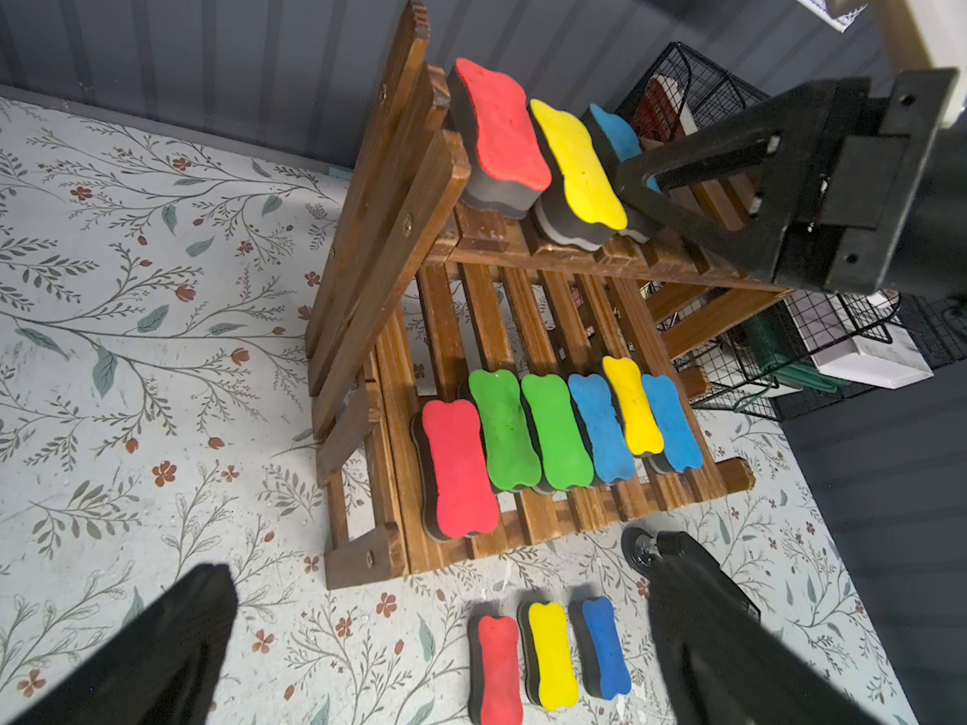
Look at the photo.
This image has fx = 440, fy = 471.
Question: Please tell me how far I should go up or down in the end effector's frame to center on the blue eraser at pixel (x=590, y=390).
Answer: 82 mm down.

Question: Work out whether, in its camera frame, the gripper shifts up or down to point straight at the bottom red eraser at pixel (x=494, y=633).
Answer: down

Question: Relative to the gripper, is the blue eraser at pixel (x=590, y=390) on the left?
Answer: No.

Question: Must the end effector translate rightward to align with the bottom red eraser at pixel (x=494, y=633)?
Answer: Yes.

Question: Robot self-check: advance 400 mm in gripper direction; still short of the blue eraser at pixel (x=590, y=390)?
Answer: No.

